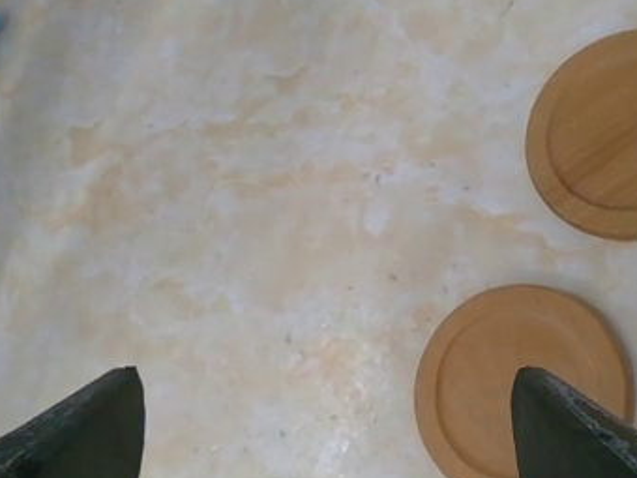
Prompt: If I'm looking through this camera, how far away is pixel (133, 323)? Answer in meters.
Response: 0.45 meters from the camera.

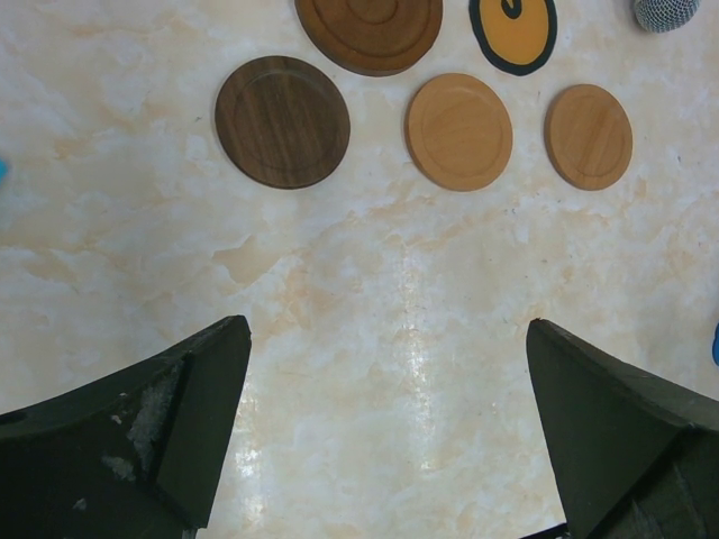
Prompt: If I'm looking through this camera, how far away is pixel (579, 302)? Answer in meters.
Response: 0.40 meters from the camera.

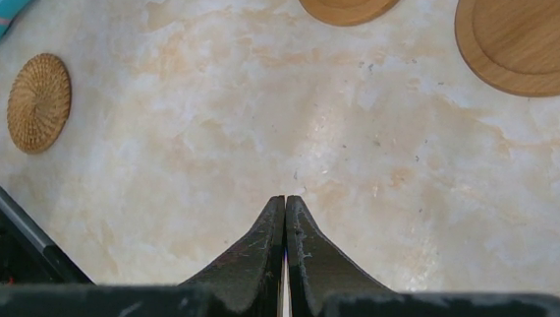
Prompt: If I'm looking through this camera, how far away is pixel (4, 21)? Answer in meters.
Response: 0.49 meters from the camera.

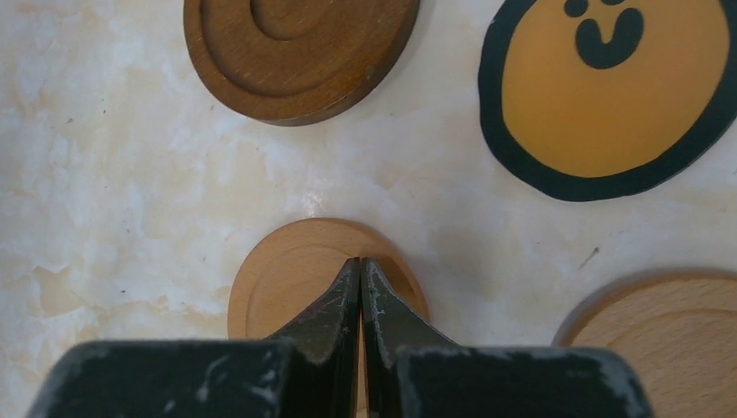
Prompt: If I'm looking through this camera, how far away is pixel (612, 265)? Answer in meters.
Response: 0.13 meters from the camera.

